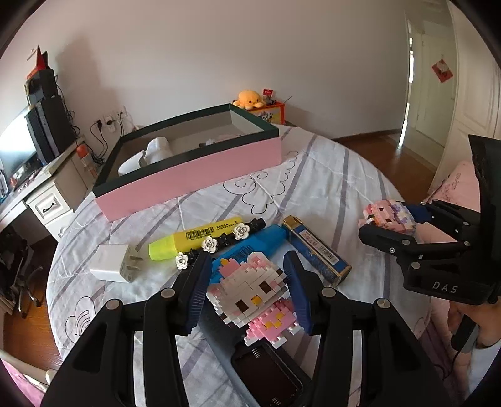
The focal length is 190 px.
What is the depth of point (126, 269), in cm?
16.0
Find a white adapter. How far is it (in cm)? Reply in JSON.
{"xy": [113, 262], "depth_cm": 15.7}
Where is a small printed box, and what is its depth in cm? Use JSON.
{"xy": [322, 257], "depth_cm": 14.6}
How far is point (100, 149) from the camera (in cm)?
103.9
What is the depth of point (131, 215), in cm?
23.9
